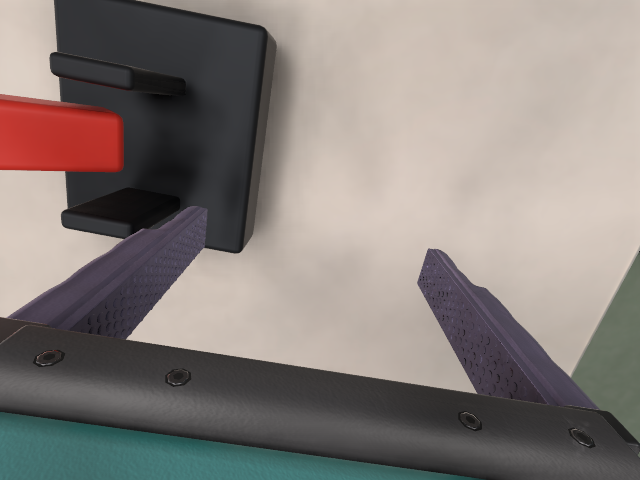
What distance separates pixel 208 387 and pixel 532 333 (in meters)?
0.31

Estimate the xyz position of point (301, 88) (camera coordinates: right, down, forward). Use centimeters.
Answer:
(-1.3, -10.3, 23.9)

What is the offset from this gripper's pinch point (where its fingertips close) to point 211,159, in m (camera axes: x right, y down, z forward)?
(-0.065, -0.054, 0.010)

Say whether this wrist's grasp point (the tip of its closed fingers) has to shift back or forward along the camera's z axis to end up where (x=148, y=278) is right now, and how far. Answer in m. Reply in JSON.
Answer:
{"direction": "back", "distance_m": 0.076}

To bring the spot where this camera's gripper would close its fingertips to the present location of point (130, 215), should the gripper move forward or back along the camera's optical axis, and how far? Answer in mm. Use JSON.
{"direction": "back", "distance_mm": 28}

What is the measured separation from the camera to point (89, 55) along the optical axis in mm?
201

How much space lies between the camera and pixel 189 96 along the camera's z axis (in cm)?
20.7

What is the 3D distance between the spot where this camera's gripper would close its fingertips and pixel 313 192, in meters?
0.07

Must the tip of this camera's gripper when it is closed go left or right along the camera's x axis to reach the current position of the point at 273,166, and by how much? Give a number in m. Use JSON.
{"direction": "left", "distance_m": 0.032}

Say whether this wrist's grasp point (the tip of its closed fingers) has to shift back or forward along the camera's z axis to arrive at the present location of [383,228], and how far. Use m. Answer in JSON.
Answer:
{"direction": "forward", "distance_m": 0.062}

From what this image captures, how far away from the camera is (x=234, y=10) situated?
226 mm

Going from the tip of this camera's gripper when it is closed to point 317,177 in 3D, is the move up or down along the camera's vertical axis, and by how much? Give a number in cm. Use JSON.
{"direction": "up", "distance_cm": 5.0}

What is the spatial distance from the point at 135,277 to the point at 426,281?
14.8 cm

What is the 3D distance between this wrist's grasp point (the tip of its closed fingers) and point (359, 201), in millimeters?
72

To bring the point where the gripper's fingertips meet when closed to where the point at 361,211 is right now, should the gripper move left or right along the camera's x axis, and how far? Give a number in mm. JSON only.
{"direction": "right", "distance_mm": 34}

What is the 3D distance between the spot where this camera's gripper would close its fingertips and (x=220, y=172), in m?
0.08

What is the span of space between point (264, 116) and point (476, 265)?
0.19 meters

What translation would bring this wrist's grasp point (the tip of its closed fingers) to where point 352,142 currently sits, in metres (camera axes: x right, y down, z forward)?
(0.025, -0.073, 0.042)

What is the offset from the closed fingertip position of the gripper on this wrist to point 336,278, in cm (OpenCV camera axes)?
(1.6, 2.7, 7.9)

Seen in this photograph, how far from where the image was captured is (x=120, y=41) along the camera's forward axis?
7.80 inches
